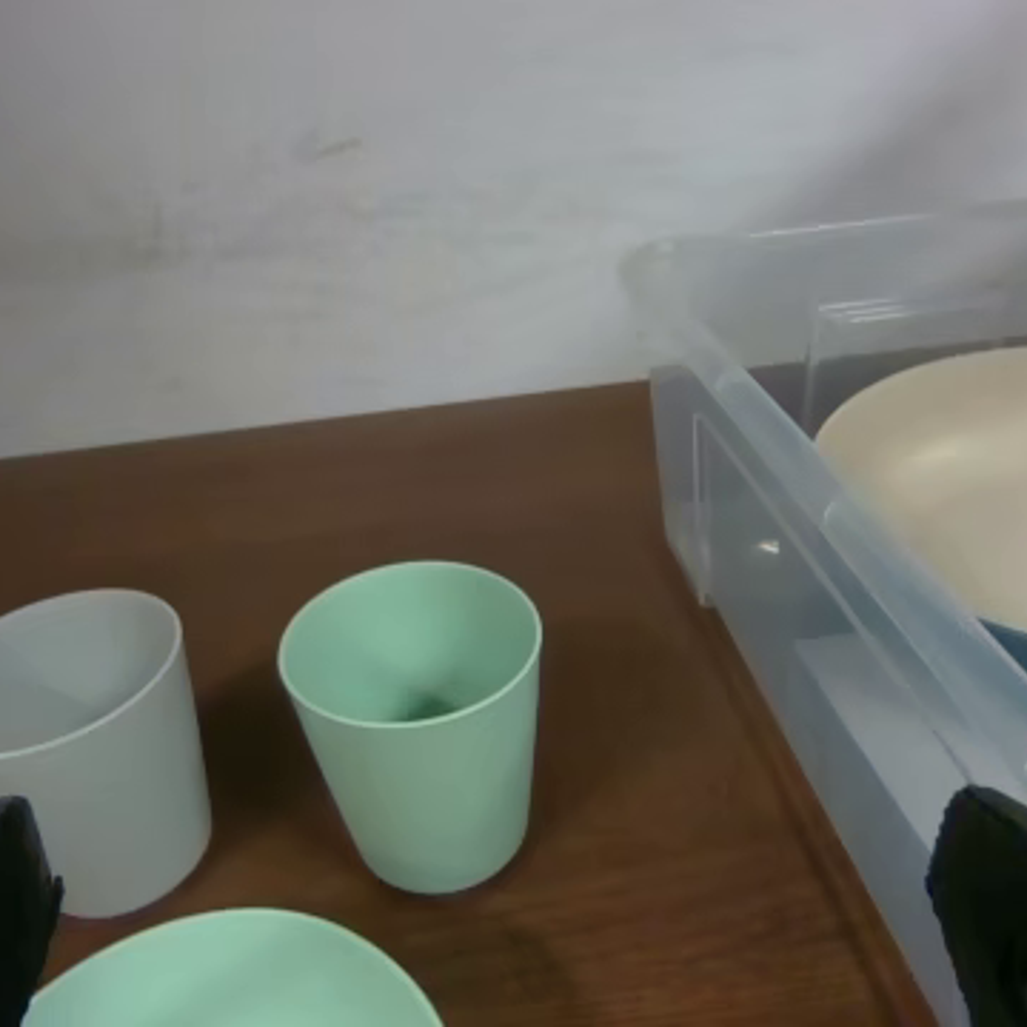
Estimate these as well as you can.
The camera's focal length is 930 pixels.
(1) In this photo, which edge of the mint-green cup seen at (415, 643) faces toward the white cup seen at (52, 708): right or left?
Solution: left
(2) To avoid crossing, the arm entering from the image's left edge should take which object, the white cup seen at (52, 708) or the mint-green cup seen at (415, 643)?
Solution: the white cup
